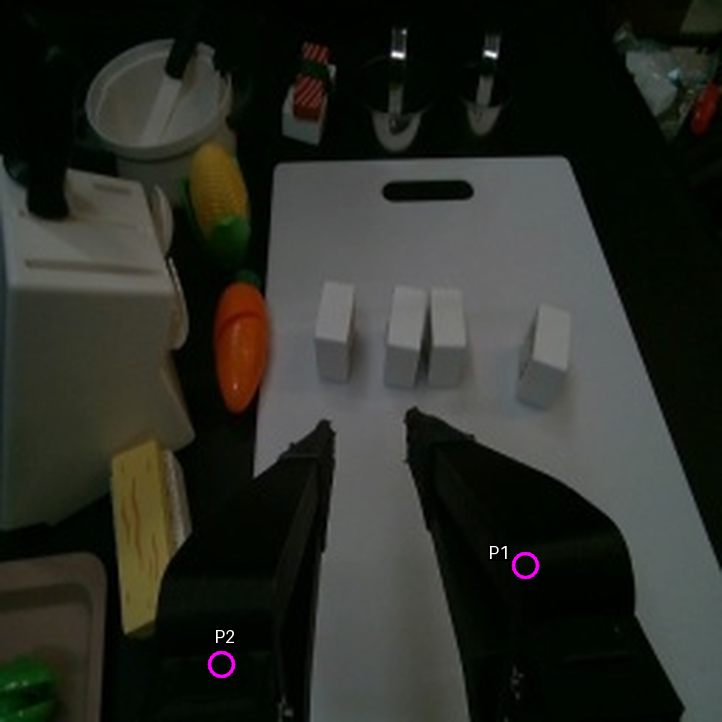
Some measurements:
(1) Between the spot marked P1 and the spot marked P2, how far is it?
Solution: Approx. 50 mm.
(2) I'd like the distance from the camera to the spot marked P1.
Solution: Approx. 71 mm.
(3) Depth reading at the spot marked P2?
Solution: Approx. 69 mm.
